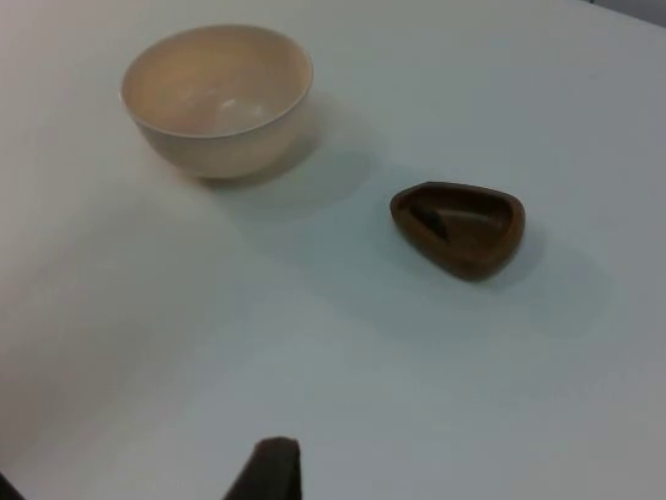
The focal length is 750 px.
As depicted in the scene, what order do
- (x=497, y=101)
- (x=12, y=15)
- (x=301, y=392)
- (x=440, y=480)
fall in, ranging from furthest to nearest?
1. (x=12, y=15)
2. (x=497, y=101)
3. (x=301, y=392)
4. (x=440, y=480)

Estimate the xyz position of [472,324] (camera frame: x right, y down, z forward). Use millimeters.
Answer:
(91, 49, 486)

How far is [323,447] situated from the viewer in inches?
16.88

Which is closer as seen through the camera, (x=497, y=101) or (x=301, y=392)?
(x=301, y=392)

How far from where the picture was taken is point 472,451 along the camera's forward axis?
42.3cm

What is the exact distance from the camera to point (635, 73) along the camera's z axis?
2.196 feet

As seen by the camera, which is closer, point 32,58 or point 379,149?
point 379,149

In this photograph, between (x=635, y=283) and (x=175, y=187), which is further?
(x=175, y=187)

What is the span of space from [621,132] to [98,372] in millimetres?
441

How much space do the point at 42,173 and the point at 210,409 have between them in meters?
0.275

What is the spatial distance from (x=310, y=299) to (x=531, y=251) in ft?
0.524

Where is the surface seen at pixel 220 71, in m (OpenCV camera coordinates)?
(-0.094, -0.148, 0.635)

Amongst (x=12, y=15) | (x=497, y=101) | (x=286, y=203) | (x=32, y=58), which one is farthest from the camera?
(x=12, y=15)

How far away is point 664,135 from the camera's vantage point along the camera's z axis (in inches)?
23.95

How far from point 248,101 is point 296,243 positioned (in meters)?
0.161

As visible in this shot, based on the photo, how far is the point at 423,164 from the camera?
0.598 m

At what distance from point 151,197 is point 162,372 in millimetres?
168

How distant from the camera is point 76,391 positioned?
0.464m

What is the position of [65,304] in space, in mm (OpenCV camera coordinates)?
(-183, 37, 513)

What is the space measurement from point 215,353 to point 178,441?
6.5cm

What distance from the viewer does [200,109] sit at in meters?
0.636

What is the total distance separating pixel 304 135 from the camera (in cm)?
63.0

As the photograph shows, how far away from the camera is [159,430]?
442mm
